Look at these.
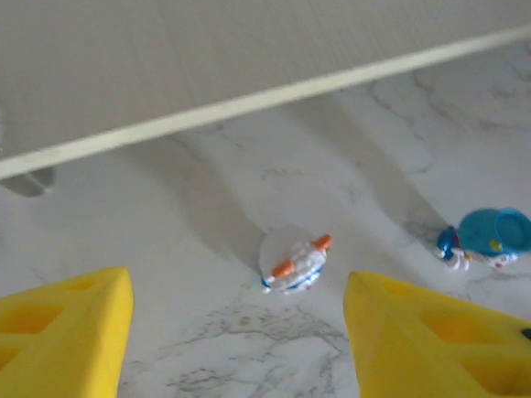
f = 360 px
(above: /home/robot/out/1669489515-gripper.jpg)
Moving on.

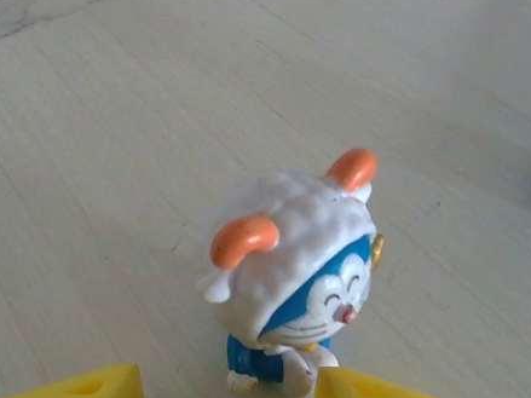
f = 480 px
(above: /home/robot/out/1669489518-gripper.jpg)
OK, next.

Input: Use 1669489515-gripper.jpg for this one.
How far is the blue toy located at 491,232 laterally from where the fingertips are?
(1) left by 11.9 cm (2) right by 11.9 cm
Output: (2) right by 11.9 cm
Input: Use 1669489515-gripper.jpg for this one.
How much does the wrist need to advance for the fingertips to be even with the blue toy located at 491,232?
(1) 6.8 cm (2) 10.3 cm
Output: (1) 6.8 cm
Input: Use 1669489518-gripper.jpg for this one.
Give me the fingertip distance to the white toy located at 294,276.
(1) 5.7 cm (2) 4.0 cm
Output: (2) 4.0 cm
